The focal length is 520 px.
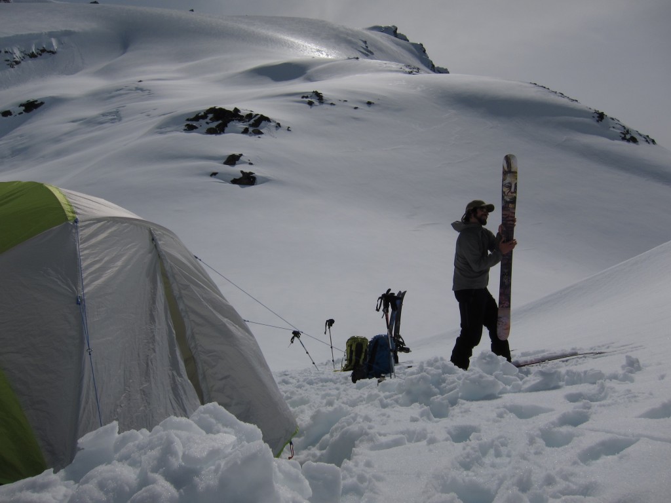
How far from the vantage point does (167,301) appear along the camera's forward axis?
12.0ft

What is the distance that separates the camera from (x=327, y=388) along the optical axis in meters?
5.14

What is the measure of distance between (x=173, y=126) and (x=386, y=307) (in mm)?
27962

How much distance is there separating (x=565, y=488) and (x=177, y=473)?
156cm

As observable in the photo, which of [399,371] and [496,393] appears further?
[399,371]

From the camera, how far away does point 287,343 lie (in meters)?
9.01

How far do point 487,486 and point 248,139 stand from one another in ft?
89.2

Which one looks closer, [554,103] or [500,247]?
[500,247]

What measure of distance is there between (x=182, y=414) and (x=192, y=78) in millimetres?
61024

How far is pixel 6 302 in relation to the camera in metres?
3.17

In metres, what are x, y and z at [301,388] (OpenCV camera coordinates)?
(-0.35, 1.41, 5.36)

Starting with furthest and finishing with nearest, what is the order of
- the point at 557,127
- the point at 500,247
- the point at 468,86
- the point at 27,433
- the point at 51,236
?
1. the point at 468,86
2. the point at 557,127
3. the point at 500,247
4. the point at 51,236
5. the point at 27,433

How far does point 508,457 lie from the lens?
250 cm

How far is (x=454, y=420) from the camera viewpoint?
3.13 meters

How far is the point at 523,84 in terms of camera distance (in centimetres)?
4841

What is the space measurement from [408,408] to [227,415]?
1.40 m

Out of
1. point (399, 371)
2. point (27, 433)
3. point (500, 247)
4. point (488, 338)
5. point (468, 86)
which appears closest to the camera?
point (27, 433)

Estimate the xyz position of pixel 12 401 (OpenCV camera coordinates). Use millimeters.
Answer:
(-1807, 842, 2918)

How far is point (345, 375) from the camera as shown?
5676 mm

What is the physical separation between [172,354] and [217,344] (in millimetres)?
317

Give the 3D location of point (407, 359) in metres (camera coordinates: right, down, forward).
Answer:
(0.98, 1.47, 7.09)

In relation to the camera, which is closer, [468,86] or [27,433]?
[27,433]

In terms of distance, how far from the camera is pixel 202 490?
6.61ft
